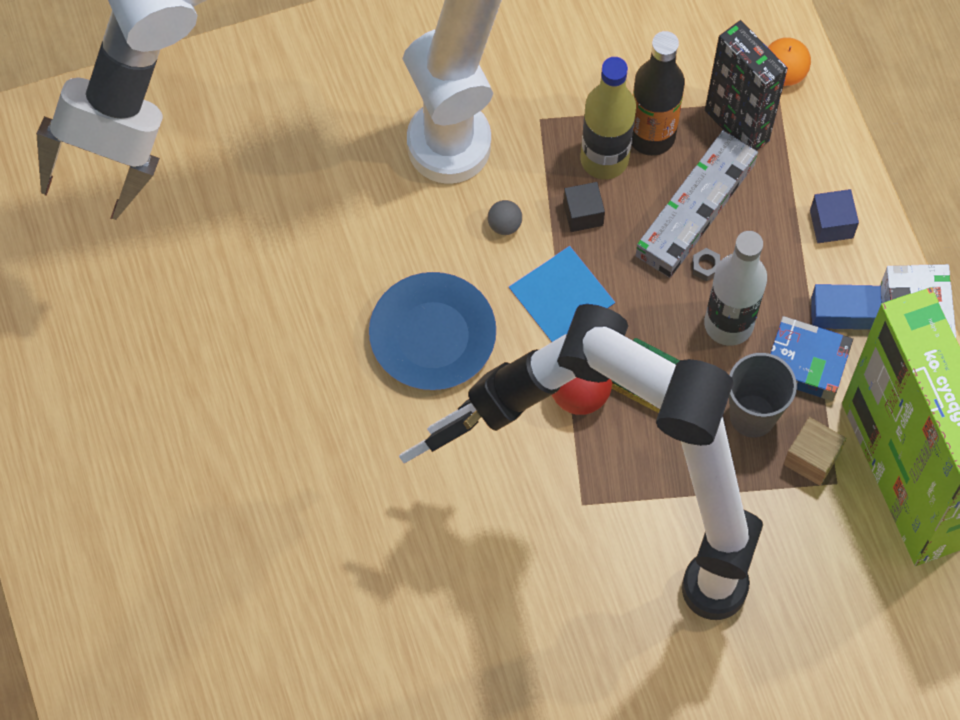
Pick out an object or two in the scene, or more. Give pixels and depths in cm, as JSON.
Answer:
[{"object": "bottle", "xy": [737, 292], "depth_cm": 278.4}, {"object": "plate", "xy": [432, 330], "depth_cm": 292.3}]

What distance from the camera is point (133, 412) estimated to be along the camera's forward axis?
9.476ft

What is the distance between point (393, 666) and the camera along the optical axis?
277.6cm

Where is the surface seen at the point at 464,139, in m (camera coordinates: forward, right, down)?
(2.947, -0.019, -0.266)

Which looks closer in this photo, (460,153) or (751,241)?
(751,241)

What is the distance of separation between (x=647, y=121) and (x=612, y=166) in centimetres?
7.5

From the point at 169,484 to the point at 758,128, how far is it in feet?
2.70

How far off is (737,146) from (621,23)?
0.779 feet

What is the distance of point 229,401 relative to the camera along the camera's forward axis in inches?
113.92

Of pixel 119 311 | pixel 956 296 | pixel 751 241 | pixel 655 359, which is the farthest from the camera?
pixel 956 296

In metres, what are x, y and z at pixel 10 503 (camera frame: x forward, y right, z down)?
(2.846, -0.547, 0.167)

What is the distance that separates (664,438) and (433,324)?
309mm

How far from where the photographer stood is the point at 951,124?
3.86 meters

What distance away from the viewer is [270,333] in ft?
9.60

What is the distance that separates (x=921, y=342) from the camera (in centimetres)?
259.6

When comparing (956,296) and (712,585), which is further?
(956,296)

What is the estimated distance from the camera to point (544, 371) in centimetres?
255.7

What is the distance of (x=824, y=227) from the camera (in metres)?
2.93
